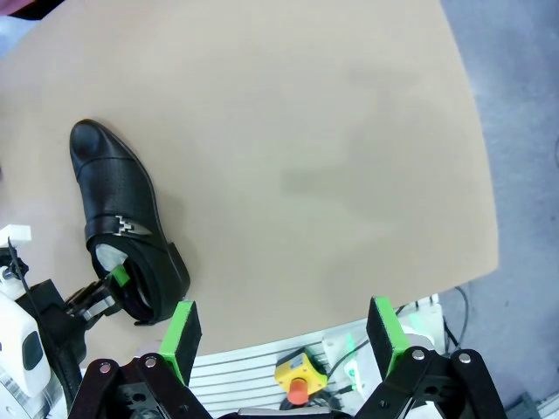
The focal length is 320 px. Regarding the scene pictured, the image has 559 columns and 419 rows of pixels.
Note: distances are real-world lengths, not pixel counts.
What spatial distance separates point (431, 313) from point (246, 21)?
1.904 ft

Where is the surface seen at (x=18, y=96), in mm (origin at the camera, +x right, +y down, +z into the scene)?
(-422, -194, 359)

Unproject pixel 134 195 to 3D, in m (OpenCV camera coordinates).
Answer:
(-0.172, -0.025, 0.351)

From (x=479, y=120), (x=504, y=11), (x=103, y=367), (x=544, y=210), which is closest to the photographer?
(x=103, y=367)

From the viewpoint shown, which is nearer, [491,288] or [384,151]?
[384,151]

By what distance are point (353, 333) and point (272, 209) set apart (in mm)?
333

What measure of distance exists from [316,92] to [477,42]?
128.1cm

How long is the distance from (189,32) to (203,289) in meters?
0.337

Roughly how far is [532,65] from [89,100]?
1747 millimetres

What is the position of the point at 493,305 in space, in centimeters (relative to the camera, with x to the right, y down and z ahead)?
(113.2, 47.0, 135.6)

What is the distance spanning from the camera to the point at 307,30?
0.324 metres

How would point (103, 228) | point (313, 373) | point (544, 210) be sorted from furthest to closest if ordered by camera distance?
point (544, 210) > point (313, 373) > point (103, 228)

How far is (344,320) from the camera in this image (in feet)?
1.380

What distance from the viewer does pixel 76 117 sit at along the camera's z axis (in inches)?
14.43

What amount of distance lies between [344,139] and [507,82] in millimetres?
1336

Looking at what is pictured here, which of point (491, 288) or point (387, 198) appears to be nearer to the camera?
point (387, 198)

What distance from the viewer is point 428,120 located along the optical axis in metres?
0.342

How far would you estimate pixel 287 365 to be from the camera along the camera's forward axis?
0.569 meters

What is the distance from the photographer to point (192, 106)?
356 mm

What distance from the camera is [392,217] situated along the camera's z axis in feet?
1.239

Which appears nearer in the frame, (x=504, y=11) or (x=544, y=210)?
(x=504, y=11)

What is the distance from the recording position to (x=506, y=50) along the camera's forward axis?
1057mm

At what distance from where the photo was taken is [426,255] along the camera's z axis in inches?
15.26
